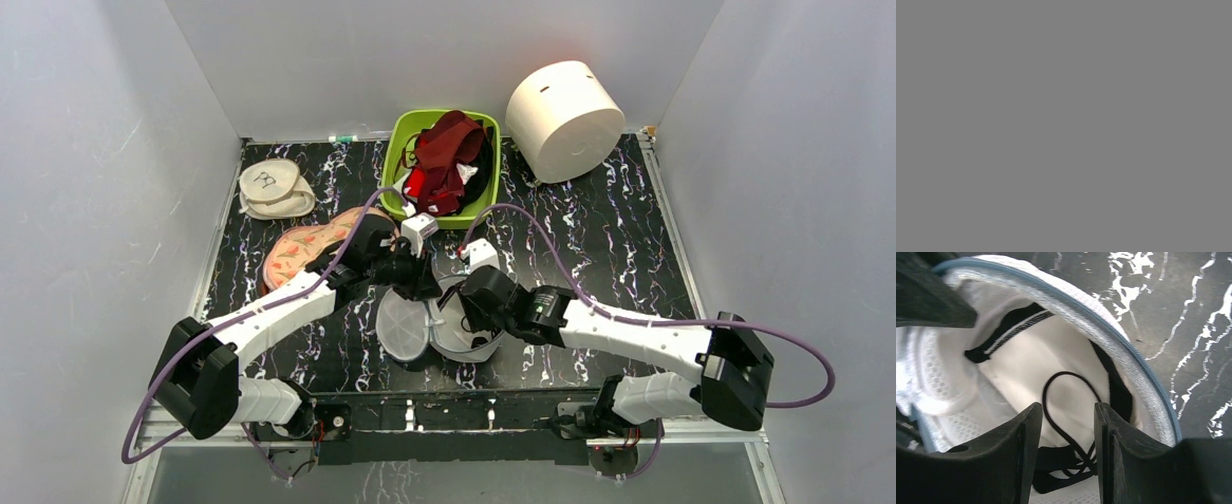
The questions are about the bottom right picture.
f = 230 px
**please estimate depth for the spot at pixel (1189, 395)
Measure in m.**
0.231 m.

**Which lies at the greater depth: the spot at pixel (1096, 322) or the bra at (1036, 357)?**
The bra at (1036, 357).

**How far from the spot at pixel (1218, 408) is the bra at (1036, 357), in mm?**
195 mm.

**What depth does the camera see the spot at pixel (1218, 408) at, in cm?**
22.9 cm.

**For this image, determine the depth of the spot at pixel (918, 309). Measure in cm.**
10.4 cm.

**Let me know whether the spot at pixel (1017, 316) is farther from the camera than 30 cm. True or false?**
False.

